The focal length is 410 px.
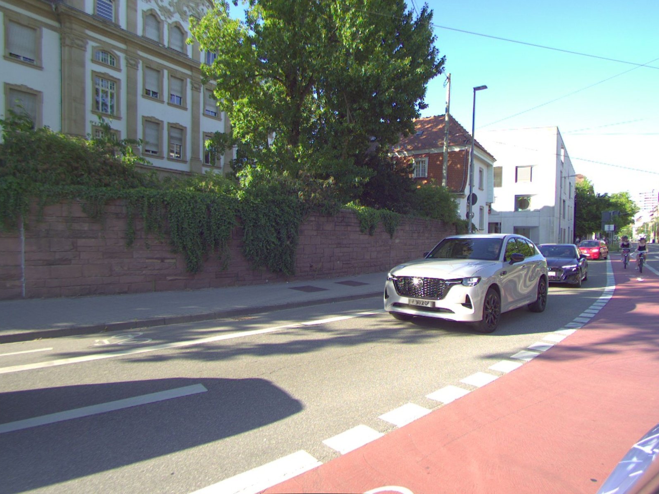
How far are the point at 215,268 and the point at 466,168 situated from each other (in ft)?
75.9

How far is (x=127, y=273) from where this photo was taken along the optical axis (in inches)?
391

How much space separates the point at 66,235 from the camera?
9175mm

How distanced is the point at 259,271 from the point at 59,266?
16.7 ft

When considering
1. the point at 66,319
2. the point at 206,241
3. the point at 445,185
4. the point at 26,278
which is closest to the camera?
the point at 66,319

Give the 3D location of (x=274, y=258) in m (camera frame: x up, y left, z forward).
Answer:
(-0.34, 1.66, 12.29)

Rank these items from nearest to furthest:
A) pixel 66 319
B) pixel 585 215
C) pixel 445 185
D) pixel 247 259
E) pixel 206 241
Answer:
pixel 66 319 → pixel 206 241 → pixel 247 259 → pixel 445 185 → pixel 585 215

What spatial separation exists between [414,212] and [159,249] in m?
14.3

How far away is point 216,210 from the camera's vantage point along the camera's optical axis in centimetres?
1108

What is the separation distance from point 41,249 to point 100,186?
1850 millimetres

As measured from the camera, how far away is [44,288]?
899 centimetres

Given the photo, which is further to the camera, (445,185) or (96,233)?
(445,185)

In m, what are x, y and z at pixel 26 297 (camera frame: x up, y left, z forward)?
(-1.07, 6.63, 8.77)

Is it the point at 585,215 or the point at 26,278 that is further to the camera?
the point at 585,215

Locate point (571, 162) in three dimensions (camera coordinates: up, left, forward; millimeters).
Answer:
(11906, -35349, 60543)

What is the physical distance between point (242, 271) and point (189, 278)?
158 cm

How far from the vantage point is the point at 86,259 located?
30.9 ft

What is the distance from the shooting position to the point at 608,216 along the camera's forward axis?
6828cm

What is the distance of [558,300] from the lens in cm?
1054

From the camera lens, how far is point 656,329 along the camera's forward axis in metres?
7.10

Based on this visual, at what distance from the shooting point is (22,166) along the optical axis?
8826 millimetres

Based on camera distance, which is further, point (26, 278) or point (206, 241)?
point (206, 241)

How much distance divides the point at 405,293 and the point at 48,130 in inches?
370
